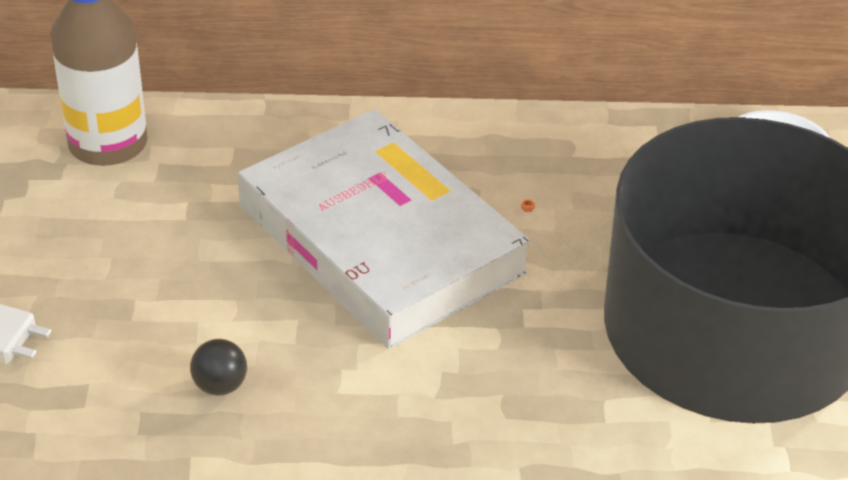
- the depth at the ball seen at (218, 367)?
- 1.13 metres
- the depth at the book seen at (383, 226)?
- 1.24 metres
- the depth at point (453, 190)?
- 1.27 metres
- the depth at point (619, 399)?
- 1.17 metres
